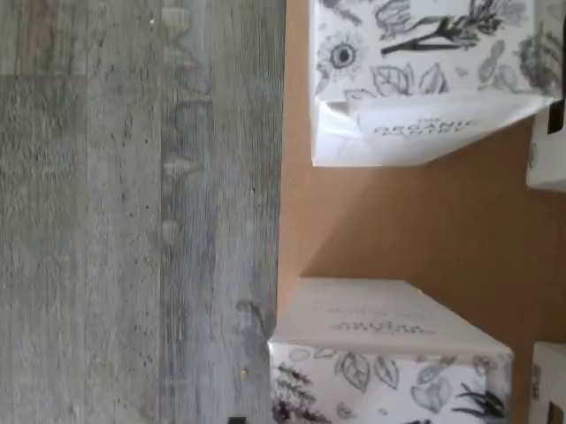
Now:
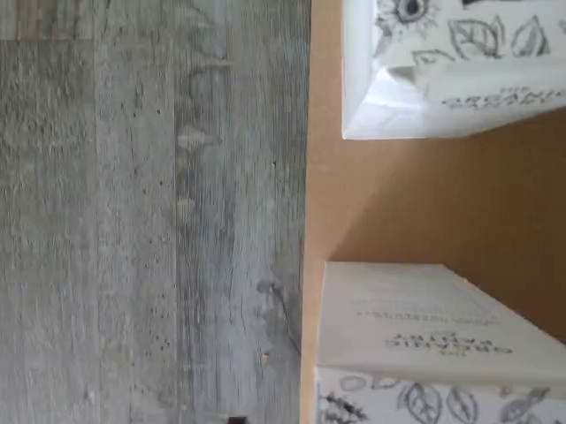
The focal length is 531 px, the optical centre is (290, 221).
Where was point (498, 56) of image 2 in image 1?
[409, 93]
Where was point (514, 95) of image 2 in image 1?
[431, 125]
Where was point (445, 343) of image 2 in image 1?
[380, 327]
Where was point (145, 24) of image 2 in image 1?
[135, 62]
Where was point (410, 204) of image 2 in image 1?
[374, 225]
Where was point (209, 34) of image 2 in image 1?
[194, 72]
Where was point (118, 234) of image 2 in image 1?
[106, 255]
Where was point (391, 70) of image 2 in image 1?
[328, 104]
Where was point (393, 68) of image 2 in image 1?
[329, 103]
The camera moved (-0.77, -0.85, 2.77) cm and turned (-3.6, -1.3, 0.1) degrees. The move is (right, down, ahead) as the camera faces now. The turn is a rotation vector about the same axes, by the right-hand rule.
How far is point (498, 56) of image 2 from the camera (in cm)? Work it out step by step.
Same point in image 1: (409, 93)
Lens distortion: small
Corrected for the turn = (409, 93) rotated by (3.6, 1.3, -0.1) degrees = (424, 56)
Shift in x = 424 - 498 = -74 px
Pixels from centre = 424 - 290 = 134 px
Depth = (focal length × move right - pixels from centre × move ahead) / shift = (531 × (-0.77) - 134 × 2.77) / (-74) = (-408.87 - 371.18) / (-74) = -780.05 / (-74) = 10.5 cm
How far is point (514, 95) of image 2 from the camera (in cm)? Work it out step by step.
Same point in image 1: (431, 125)
Lens distortion: small
Corrected for the turn = (431, 125) rotated by (3.6, 1.3, -0.1) degrees = (446, 89)
Shift in x = 446 - 514 = -68 px
Pixels from centre = 446 - 290 = 156 px
Depth = (focal length × move right - pixels from centre × move ahead) / shift = (531 × (-0.77) - 156 × 2.77) / (-68) = (-408.87 - 432.12) / (-68) = -840.99 / (-68) = 12.4 cm
